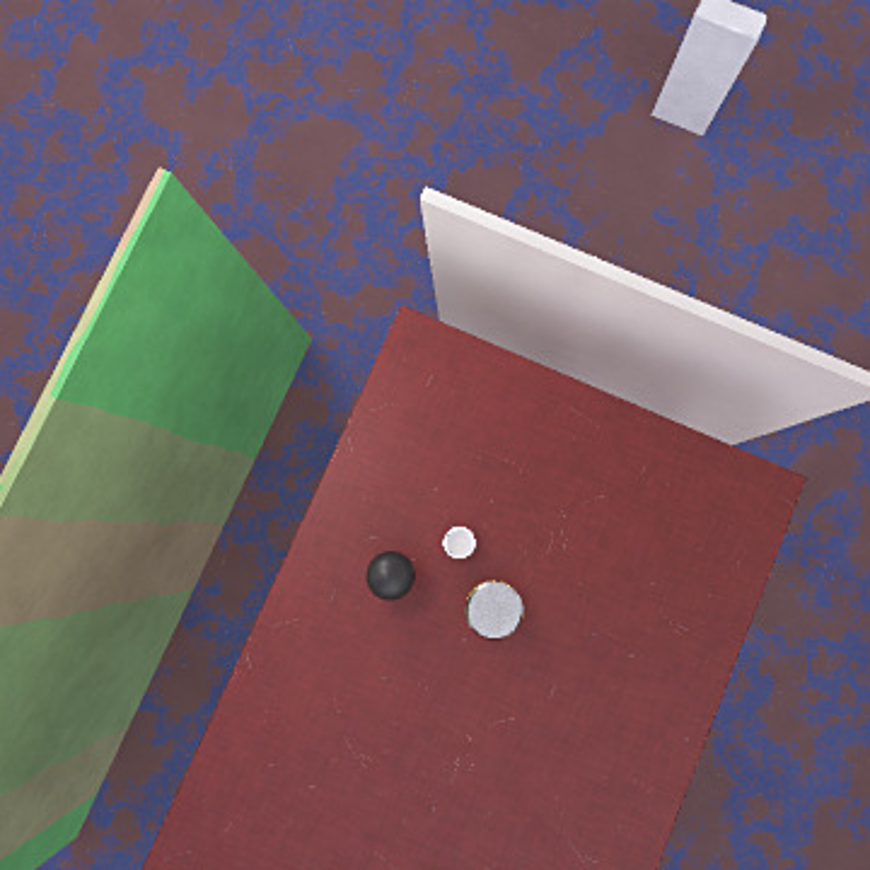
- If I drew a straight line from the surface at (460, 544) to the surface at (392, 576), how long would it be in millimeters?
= 124
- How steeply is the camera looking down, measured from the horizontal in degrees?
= 82
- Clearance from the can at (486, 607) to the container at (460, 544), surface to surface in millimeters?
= 47
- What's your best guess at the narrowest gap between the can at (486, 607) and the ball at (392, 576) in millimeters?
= 83
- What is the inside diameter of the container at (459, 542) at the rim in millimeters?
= 41
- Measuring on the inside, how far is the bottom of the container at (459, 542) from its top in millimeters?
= 17
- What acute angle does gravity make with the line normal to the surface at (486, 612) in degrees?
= 0
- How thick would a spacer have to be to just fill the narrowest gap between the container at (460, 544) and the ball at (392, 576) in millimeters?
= 53
